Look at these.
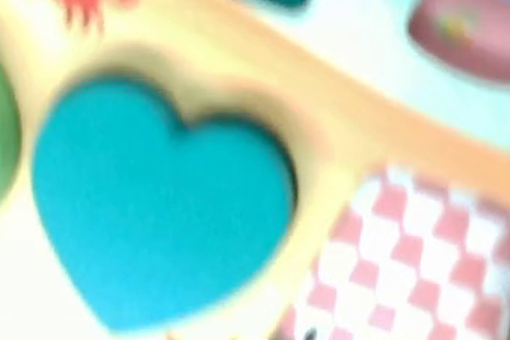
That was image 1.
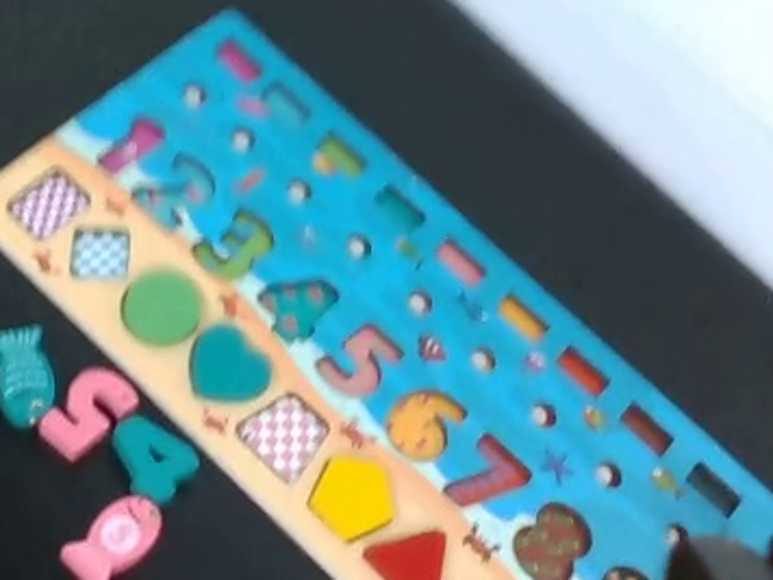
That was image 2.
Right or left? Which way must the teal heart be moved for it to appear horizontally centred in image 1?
right
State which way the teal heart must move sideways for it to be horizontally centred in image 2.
right
